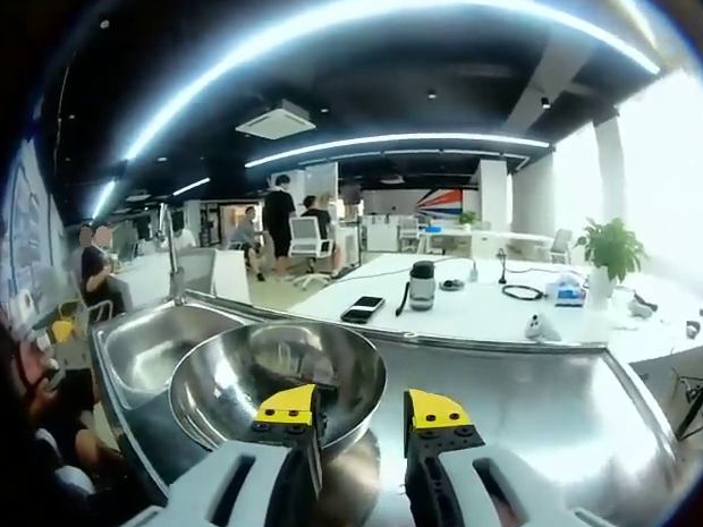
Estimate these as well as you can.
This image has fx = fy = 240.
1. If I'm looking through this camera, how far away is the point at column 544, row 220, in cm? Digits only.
338.5
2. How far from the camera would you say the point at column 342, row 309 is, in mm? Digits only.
662
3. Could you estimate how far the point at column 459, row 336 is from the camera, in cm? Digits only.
48.0
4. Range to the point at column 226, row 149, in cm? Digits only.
385.8
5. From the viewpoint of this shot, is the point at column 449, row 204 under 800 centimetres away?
Yes
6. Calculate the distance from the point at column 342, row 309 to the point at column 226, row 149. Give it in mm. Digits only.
4685
